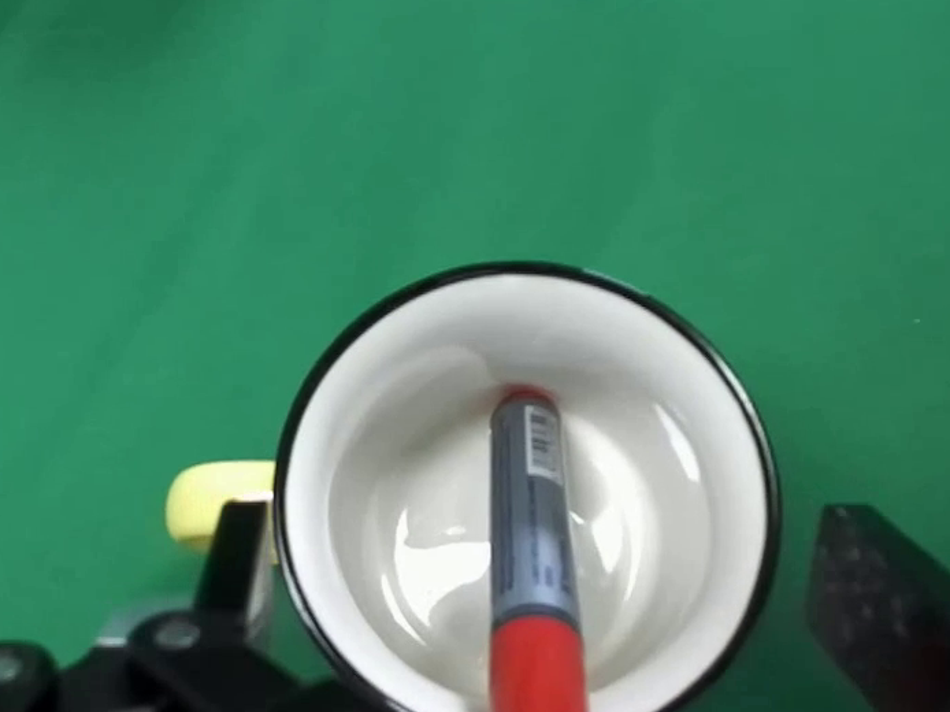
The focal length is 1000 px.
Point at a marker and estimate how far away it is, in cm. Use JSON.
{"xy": [538, 696], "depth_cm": 17.0}
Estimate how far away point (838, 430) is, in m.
0.268
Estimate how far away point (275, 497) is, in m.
0.194
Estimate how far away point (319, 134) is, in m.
0.310
